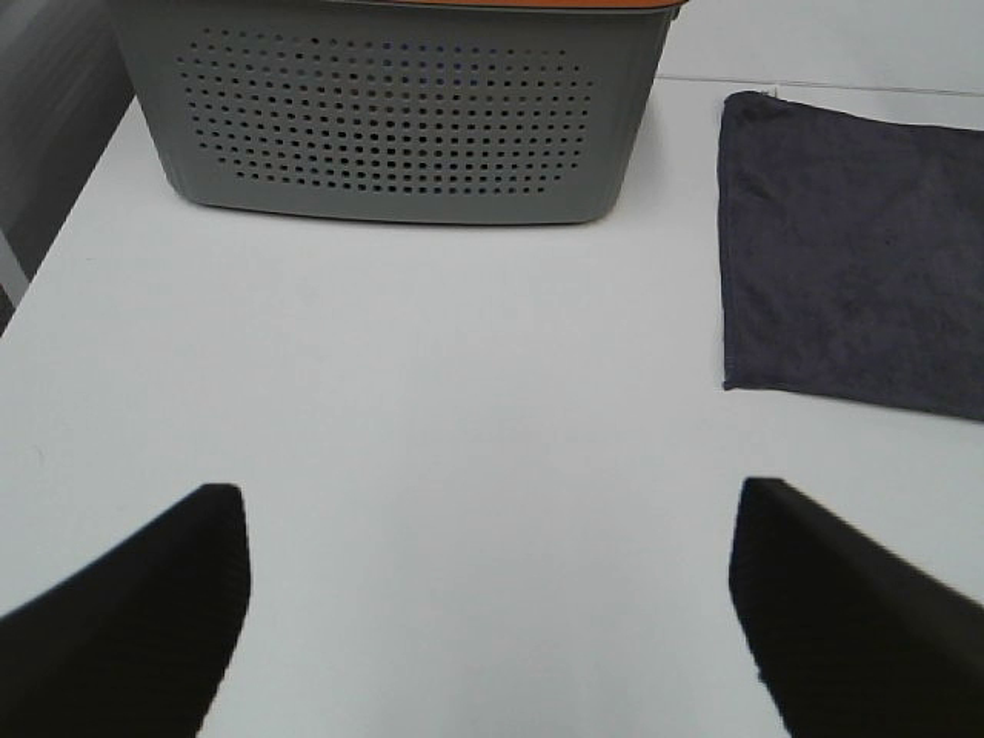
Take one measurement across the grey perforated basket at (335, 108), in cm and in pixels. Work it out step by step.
Actual span ≈ 31.6 cm
Edge pixels: (145, 112), (641, 112)
Span in pixels = 641 − 145 = 496 px
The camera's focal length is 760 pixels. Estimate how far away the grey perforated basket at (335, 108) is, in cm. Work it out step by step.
Depth = focal length × actual span / span in pixels = 760 × 31.6 / 496 = 48.4 cm
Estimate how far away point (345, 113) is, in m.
0.47
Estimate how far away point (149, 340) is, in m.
0.46
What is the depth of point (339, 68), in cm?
44.4
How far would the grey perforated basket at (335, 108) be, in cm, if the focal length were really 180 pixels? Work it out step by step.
Depth = focal length × actual span / span in pixels = 180 × 31.6 / 496 = 11.5 cm
